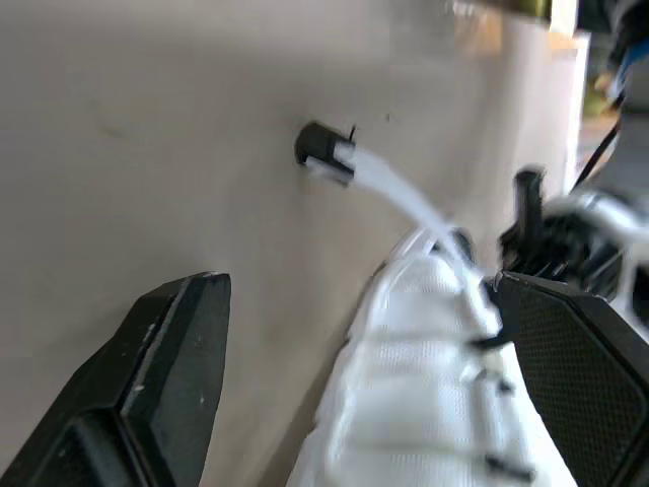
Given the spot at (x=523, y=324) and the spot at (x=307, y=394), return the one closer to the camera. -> The spot at (x=523, y=324)
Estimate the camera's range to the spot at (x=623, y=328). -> 6.8 centimeters
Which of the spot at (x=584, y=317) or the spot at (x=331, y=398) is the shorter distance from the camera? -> The spot at (x=584, y=317)
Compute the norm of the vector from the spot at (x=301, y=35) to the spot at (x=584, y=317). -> 9.9 centimeters
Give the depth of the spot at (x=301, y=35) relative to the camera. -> 11.2 centimeters
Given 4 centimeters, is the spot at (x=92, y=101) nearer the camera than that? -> No
